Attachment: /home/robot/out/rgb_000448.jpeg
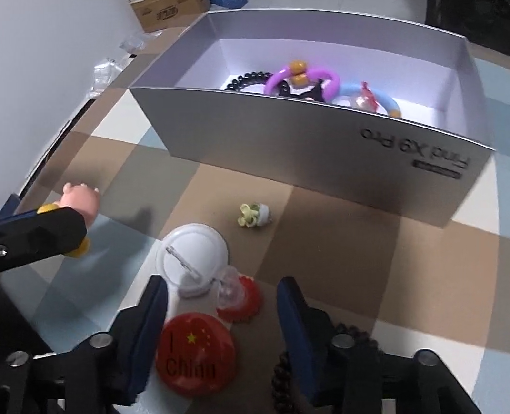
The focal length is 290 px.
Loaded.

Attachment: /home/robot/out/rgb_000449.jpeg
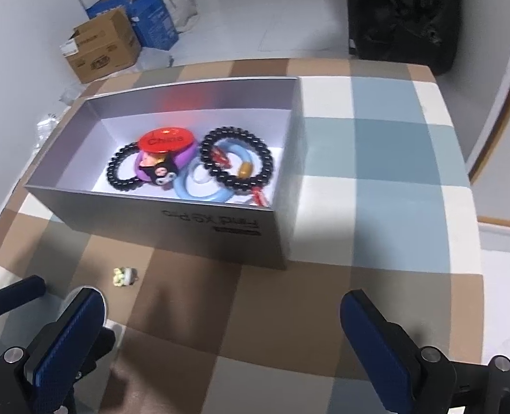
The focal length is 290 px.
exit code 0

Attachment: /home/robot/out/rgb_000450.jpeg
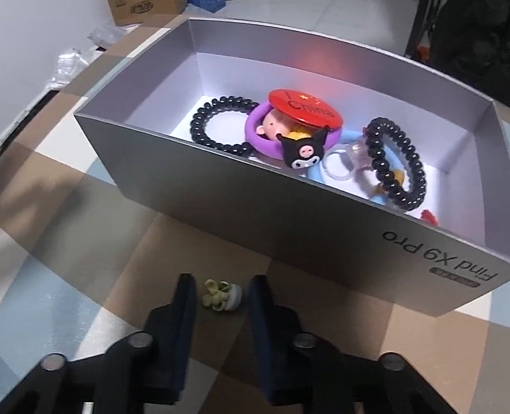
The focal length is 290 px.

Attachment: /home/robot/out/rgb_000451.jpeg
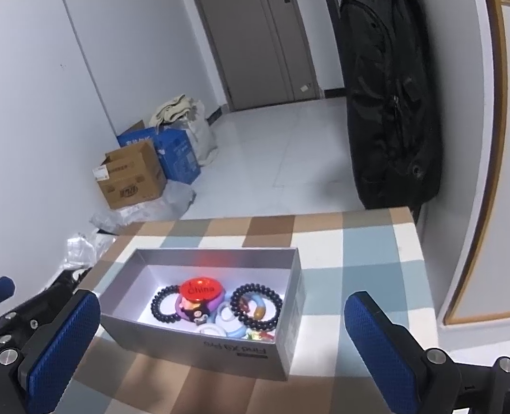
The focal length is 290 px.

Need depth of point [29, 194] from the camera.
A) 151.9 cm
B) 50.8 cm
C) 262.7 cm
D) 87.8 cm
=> D
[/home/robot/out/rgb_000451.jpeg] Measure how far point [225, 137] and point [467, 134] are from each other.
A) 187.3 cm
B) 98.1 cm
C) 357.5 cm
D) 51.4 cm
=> A
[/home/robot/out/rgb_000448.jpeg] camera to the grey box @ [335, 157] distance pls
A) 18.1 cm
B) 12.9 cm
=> B
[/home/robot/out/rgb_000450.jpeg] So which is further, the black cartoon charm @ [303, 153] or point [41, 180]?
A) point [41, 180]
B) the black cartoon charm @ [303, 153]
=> A
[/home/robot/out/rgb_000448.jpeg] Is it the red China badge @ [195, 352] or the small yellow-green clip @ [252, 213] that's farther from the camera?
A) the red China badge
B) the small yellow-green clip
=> B
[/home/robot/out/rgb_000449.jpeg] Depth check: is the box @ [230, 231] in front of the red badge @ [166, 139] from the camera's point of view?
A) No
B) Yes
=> B
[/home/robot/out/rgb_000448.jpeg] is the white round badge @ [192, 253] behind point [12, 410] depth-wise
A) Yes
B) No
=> A
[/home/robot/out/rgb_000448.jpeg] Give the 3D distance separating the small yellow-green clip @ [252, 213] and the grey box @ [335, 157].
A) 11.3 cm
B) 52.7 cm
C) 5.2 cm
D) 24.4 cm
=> C
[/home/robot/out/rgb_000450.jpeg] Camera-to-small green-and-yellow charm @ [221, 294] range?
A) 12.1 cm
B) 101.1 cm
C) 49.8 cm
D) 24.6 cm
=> A
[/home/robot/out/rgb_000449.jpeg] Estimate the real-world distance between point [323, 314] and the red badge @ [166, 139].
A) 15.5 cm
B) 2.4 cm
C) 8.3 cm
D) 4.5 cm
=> A
